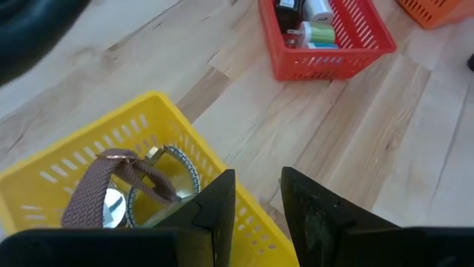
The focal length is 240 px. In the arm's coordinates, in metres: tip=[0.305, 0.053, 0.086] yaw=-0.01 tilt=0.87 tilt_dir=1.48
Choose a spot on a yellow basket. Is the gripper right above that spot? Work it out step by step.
Yellow basket: at (51, 174)
Where the gripper would land: (248, 200)
Offset right in the picture ≈ -0.129 m
Offset up in the picture ≈ 0.017 m
Picture right, in the arm's axes = (cos(yaw), sin(yaw)) = (cos(-0.01), sin(-0.01)) = (1.000, -0.010)
Picture up, in the arm's axes = (-sin(yaw), cos(yaw)) = (0.010, 1.000)
Move = offset right × picture right + offset up × picture up = -0.129 × (1.000, -0.010) + 0.017 × (0.010, 1.000) = (-0.129, 0.018) m
New position = tip + move = (0.305, 0.053) + (-0.129, 0.018) = (0.176, 0.071) m
Distance to move = √((-0.129)² + 0.018²) = 0.130 m
Lined up (within 0.02 m)? 0.130 ≥ 0.02, so no
